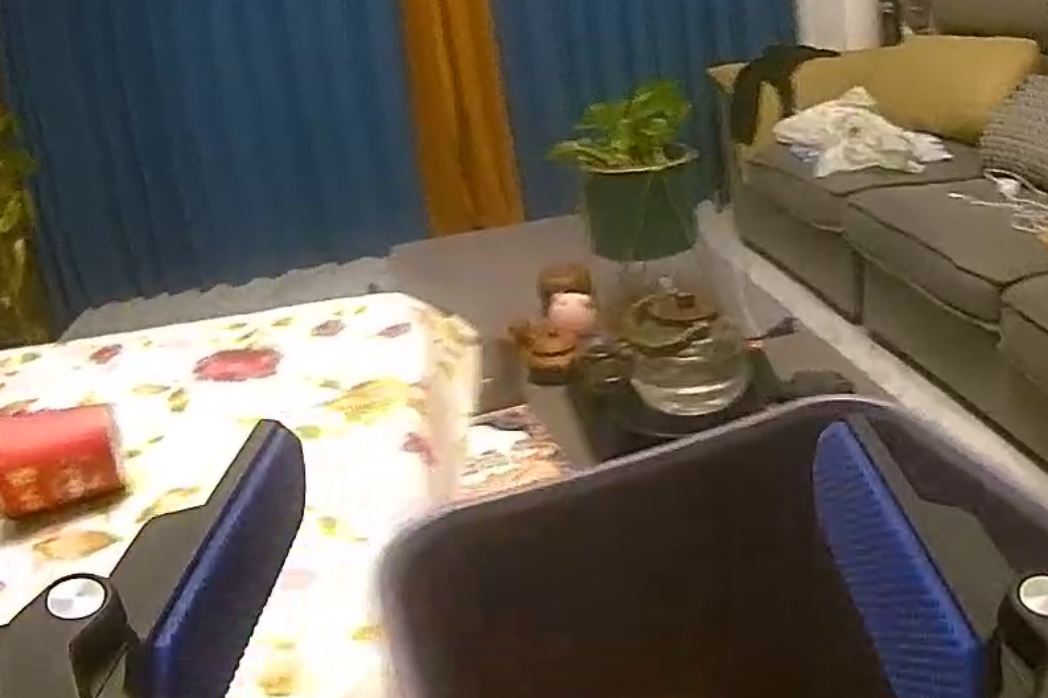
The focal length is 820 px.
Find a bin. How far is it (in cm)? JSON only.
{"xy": [652, 600], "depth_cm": 33.0}
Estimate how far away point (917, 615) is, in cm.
8.1
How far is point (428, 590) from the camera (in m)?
0.286
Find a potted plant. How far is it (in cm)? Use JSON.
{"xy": [637, 171], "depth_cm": 127.7}
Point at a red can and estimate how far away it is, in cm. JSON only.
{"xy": [49, 458], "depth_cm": 39.7}
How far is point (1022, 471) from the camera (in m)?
1.388
